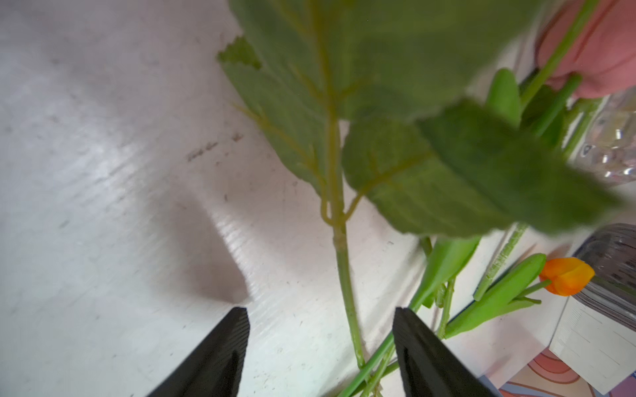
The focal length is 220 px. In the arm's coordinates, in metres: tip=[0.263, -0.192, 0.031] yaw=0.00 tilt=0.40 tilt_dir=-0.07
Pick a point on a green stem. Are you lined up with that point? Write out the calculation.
Green stem: pixel (575, 33)
Going straight down, the gripper lands at: (303, 284)
Offset right in the picture ≈ 0.112 m
Offset up in the picture ≈ 0.100 m
Picture right, in the arm's axes = (cos(yaw), sin(yaw)) = (cos(0.00), sin(0.00)) = (1.000, 0.000)
Picture up, in the arm's axes = (-sin(yaw), cos(yaw)) = (0.000, 1.000)
Move = offset right × picture right + offset up × picture up = 0.112 × (1.000, 0.000) + 0.100 × (0.000, 1.000) = (0.112, 0.100) m
New position = tip + move = (0.263, -0.192) + (0.112, 0.100) = (0.375, -0.092) m
Length of the move = √(0.112² + 0.100²) = 0.150 m
Lined up (within 0.02 m)? 0.150 ≥ 0.02, so no
